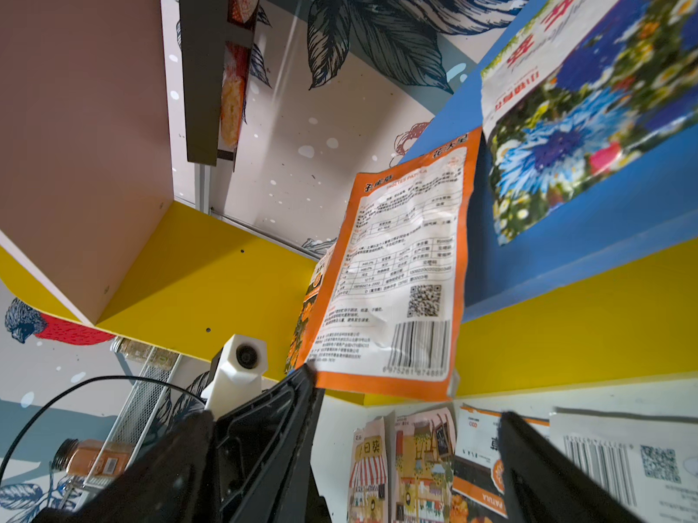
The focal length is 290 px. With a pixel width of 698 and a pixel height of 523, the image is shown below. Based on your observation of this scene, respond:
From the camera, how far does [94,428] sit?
1.948ft

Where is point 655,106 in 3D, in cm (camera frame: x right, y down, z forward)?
(10.2, -4.8, 9.7)

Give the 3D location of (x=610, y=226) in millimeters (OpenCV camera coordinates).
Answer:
(91, -11, 102)

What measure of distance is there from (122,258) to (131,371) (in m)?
0.413

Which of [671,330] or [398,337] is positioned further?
[671,330]

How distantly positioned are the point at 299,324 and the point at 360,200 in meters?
0.276

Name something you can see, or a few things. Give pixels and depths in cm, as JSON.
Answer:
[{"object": "bag", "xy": [396, 272], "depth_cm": 16.3}]

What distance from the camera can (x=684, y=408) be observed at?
17.0 cm

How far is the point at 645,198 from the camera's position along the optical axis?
9.4 centimetres

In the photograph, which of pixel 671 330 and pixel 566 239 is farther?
pixel 671 330

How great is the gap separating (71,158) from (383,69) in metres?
0.378

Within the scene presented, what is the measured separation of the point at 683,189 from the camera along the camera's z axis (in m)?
0.086

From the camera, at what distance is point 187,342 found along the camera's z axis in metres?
0.401

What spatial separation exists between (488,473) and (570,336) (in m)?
0.130

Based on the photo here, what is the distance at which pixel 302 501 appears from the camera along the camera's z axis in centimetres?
16.2

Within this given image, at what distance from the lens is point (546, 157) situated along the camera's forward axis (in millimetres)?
132

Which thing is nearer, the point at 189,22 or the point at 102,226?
the point at 189,22

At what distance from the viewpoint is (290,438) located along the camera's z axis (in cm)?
15.5
